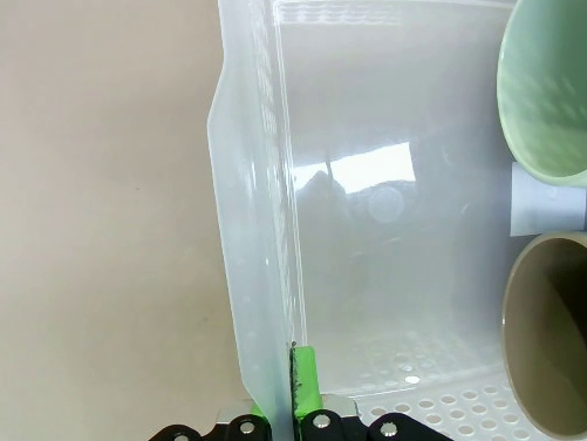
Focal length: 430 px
The z-distance from the camera to the mint cup near (575, 73) is 15 cm.
The z-distance from the camera to the point at (449, 411) is 20 cm.
The z-distance from the camera to the point at (312, 114) is 19 cm.
The z-distance from the camera to the point at (376, 273) is 21 cm.
The z-distance from the camera to the point at (334, 216) is 20 cm.
